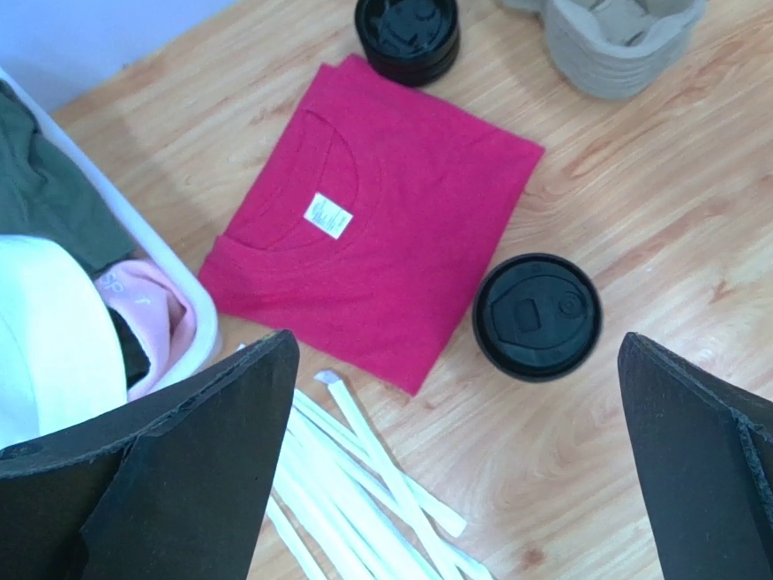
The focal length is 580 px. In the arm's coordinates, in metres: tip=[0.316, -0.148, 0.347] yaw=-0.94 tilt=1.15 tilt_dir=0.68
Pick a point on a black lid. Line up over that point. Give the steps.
Black lid: pixel (536, 309)
Going straight down, the gripper lands at: (497, 408)
Gap right in the picture ~ 0.031 m
Gap up in the picture ~ 0.061 m
Picture right, in the arm's axes = (cos(yaw), sin(yaw)) = (cos(-0.94), sin(-0.94)) = (0.590, -0.808)
Picture up, in the arm's axes = (-sin(yaw), cos(yaw)) = (0.808, 0.590)
Move = gap right * picture right + gap up * picture up = 0.031 * (0.590, -0.808) + 0.061 * (0.808, 0.590) = (0.068, 0.011) m
Goal = tip + move = (0.316, -0.148) + (0.068, 0.011) = (0.384, -0.137) m
Length of the move = sqrt(0.068**2 + 0.011**2) = 0.069 m
Lined up before the move (within 0.02 m)? 0.069 >= 0.02, so no
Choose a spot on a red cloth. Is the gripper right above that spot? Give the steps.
Red cloth: pixel (407, 161)
Going straight down, the gripper lands at: (497, 408)
Gap right in the picture ~ -0.077 m
Gap up in the picture ~ 0.208 m
Picture right, in the arm's axes = (cos(yaw), sin(yaw)) = (cos(-0.94), sin(-0.94)) = (0.590, -0.808)
Picture up, in the arm's axes = (-sin(yaw), cos(yaw)) = (0.808, 0.590)
Move = gap right * picture right + gap up * picture up = -0.077 * (0.590, -0.808) + 0.208 * (0.808, 0.590) = (0.123, 0.185) m
Goal = tip + move = (0.316, -0.148) + (0.123, 0.185) = (0.439, 0.037) m
Length of the move = sqrt(0.123**2 + 0.185**2) = 0.222 m
Lined up (within 0.02 m)? 0.222 >= 0.02, so no
